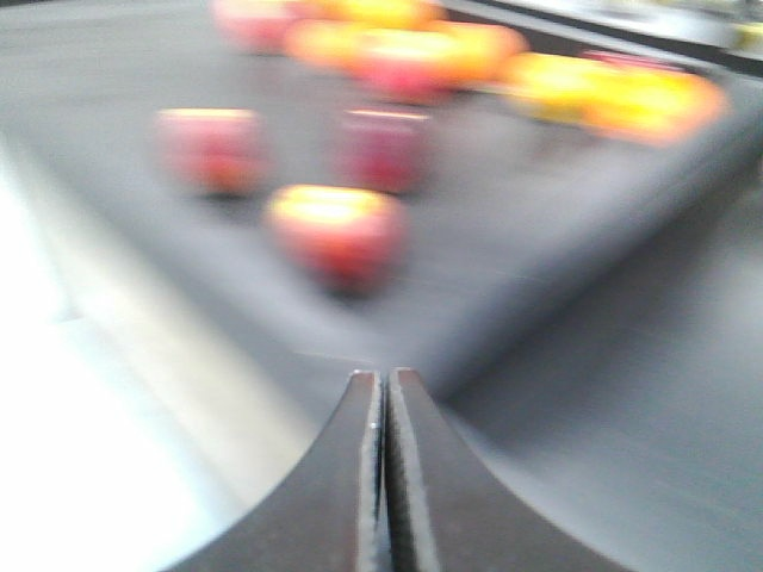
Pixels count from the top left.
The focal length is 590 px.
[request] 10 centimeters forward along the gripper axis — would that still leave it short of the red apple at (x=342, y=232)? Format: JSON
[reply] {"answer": true}
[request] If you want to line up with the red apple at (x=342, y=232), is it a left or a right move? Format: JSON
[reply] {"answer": "left"}
